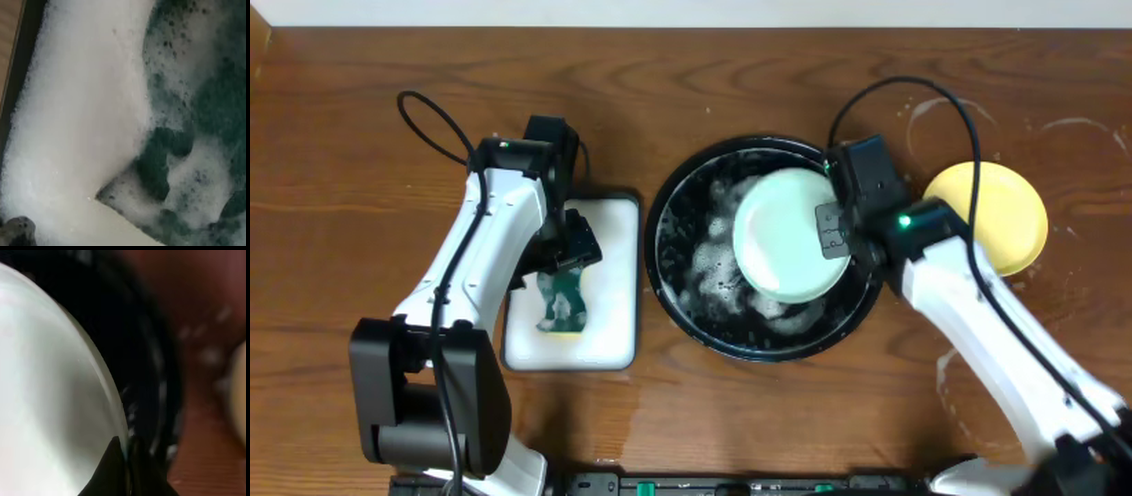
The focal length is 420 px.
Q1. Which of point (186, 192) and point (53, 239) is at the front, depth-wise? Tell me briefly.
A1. It's point (186, 192).

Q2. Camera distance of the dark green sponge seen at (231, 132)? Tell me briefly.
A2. Approximately 14.5 cm.

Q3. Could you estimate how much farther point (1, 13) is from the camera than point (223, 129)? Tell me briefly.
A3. Depth difference is 4.6 cm.

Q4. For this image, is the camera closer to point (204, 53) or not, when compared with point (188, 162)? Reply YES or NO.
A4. YES

